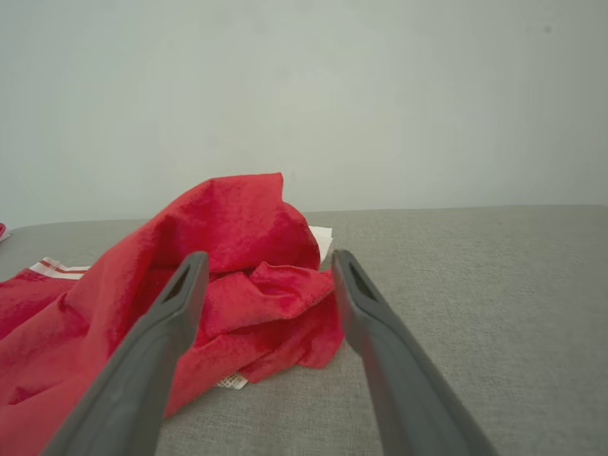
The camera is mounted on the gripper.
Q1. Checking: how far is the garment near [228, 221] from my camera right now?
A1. Depth: 20.8 cm.

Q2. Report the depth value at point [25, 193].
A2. The camera is 70.2 cm from point [25, 193].

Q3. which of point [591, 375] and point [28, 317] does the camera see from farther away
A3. I'd go with point [28, 317].

